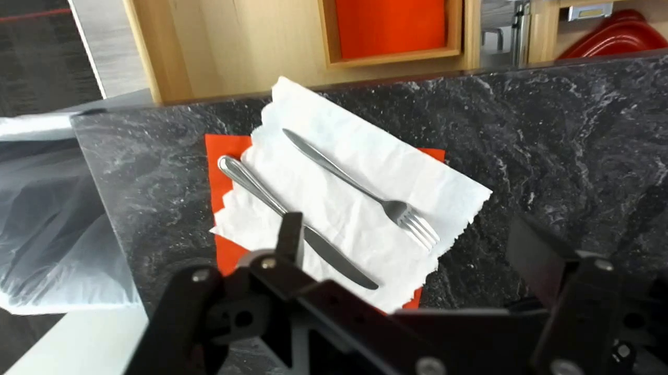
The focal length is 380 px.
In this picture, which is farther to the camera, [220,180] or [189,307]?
[220,180]

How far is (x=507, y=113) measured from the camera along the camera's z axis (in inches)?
14.22

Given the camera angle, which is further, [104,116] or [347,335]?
[104,116]

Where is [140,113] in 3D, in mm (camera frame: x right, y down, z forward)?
(-204, -78, 397)

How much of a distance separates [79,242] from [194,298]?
93.4cm

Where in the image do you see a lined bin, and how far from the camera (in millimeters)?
[57, 209], 856 millimeters

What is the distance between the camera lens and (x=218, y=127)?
392mm

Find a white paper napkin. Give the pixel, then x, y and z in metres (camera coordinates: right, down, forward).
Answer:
(459,194), at (0.126, 0.006, 0.396)

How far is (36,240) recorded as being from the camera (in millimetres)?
802

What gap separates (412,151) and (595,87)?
0.171 m

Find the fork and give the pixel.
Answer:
(399,211)

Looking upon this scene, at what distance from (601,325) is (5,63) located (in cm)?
184.9

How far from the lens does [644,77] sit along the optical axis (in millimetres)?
338

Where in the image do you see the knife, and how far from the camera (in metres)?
(334, 255), 0.441 metres

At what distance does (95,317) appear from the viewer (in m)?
1.204

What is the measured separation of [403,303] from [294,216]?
1.150 feet

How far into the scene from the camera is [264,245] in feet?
1.457

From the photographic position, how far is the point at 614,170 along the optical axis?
372 mm

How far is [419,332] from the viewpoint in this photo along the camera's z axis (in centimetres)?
8.9

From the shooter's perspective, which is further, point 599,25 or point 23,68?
point 23,68

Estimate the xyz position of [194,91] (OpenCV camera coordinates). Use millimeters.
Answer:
(-199, -137, 537)
